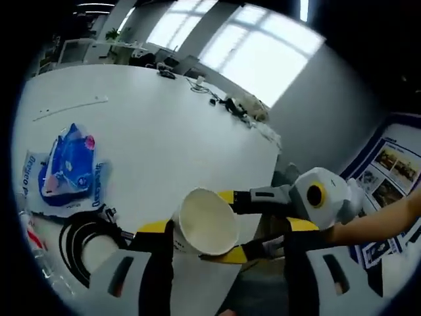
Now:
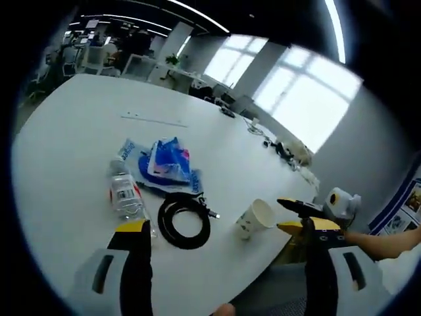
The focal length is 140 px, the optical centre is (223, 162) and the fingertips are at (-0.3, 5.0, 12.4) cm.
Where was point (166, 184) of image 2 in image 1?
[65, 202]
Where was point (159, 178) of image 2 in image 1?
[56, 198]
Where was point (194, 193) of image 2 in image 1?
[95, 208]
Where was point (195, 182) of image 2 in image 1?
[98, 186]
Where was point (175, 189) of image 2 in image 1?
[73, 209]
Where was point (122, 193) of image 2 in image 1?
out of view
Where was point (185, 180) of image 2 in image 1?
[79, 190]
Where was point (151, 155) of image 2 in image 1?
[49, 163]
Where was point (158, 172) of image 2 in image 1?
[49, 190]
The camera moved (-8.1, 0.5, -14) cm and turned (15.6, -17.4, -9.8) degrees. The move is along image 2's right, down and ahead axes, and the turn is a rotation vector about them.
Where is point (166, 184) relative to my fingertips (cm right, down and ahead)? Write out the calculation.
Same point in image 1: (65, 202)
Lens distortion: too large to triangulate
Depth by eye ~ 28.2 cm
Right of the camera ~ -12.6 cm
Down from the camera ~ 4.7 cm
Offset = (right, down, depth) - fingertips = (-12.6, 4.7, 28.2) - (-0.3, 5.0, 12.4) = (-12.3, -0.3, 15.8) cm
Between the fingers? no
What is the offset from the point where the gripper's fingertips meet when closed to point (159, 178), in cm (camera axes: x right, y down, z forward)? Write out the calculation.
Same point in image 1: (56, 198)
Lens distortion: too large to triangulate
Depth by eye ~ 27.4 cm
Right of the camera ~ -13.8 cm
Down from the camera ~ 3.5 cm
Offset = (right, down, depth) - fingertips = (-13.8, 3.5, 27.4) - (-0.3, 5.0, 12.4) = (-13.5, -1.5, 15.0) cm
Between the fingers? no
